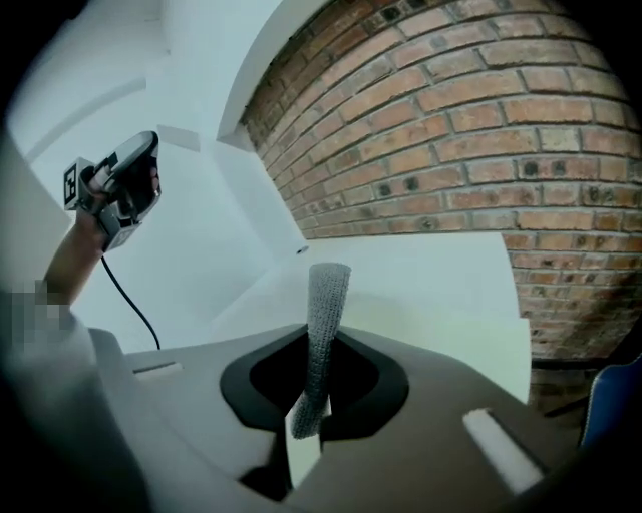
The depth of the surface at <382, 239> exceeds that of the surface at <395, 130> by 19.7 cm.
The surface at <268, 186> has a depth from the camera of 70.2 cm.
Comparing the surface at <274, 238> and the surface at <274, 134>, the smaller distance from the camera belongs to the surface at <274, 134>.
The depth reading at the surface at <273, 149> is 56.4 cm.
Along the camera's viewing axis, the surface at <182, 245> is 50.2 cm out.
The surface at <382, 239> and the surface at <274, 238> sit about 51.2 cm from each other.
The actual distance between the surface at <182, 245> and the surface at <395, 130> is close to 84.1 cm.
